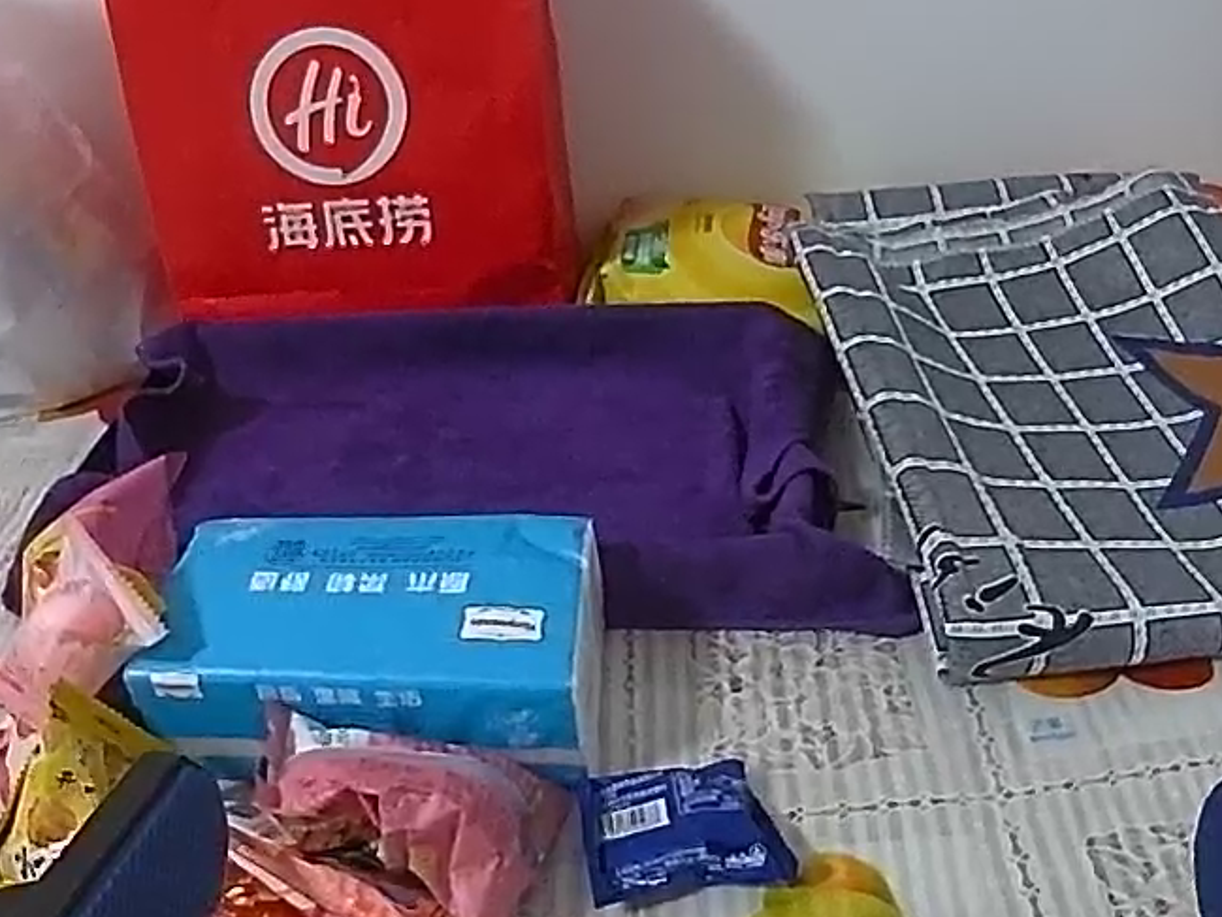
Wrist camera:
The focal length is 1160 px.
After applying np.flipud to the image, which would appear higher, the yellow packet at pixel [669, 249] or the small blue packet at pixel [690, 825]? Format: JSON
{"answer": "the small blue packet"}
Which of the yellow packet at pixel [669, 249] or the small blue packet at pixel [690, 825] leaves more empty space between itself and the top of the image? Format: JSON
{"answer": "the small blue packet"}
